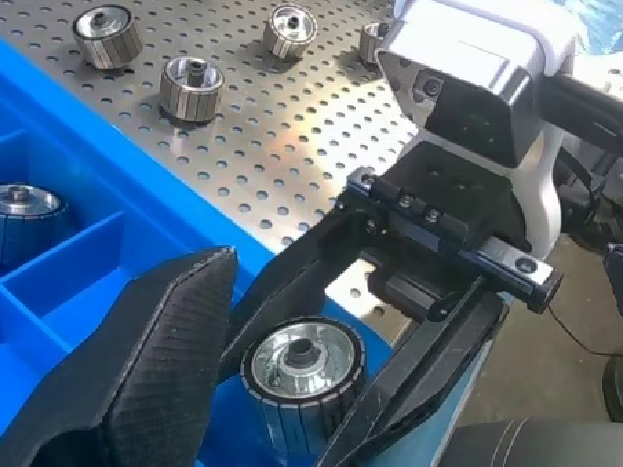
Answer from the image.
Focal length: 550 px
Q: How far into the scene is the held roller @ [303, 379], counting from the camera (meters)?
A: around 0.149 meters
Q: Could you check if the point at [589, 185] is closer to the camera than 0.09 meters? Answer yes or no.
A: no
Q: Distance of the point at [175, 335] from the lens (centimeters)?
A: around 7.8 centimeters
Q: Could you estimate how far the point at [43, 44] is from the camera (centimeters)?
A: around 33.3 centimeters
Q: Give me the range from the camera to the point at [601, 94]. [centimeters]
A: around 12.8 centimeters
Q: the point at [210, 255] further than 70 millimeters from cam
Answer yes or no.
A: yes
